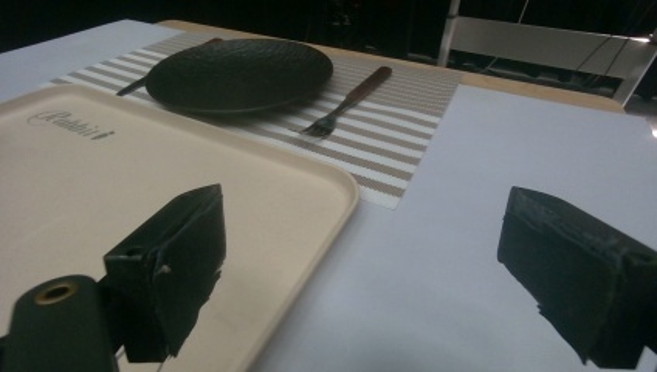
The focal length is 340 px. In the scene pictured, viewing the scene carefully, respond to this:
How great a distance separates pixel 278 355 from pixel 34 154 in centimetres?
28.5

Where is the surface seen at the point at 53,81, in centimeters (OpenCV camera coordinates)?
(-34.0, -12.9, 41.4)

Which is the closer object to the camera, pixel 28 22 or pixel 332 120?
pixel 332 120

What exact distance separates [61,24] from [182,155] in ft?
2.762

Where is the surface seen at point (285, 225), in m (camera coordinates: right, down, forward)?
(-0.029, 0.027, 0.230)

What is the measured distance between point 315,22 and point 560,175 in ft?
5.041

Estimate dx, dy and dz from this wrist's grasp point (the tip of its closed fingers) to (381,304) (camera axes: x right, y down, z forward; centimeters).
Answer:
(2.1, 6.0, 7.5)

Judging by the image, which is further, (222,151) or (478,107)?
(478,107)

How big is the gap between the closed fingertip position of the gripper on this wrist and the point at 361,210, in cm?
13.4

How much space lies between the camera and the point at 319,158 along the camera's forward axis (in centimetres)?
29.2

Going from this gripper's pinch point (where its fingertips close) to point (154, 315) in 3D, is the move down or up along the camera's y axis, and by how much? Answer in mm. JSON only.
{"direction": "down", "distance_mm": 18}

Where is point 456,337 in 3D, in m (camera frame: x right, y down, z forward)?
(0.066, 0.078, 0.173)

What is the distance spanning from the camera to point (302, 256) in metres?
0.210

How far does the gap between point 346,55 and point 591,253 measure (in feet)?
1.652

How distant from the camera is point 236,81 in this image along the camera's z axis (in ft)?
1.299

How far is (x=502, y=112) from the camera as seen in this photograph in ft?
1.177

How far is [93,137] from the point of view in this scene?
312mm

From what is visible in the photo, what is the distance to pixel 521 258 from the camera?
0.085 metres

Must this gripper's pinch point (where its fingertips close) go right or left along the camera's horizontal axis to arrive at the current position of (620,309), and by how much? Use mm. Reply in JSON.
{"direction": "right", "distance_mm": 45}

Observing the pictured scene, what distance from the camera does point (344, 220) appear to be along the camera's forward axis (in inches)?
8.62

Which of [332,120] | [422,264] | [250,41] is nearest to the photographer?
[422,264]

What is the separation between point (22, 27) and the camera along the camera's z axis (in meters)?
0.762

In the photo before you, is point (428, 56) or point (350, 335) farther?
point (428, 56)

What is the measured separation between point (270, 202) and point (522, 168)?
0.212m

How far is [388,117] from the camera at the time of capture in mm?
347

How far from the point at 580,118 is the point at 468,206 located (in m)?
0.210

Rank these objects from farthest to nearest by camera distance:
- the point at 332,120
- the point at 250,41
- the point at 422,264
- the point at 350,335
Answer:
the point at 250,41 → the point at 332,120 → the point at 422,264 → the point at 350,335
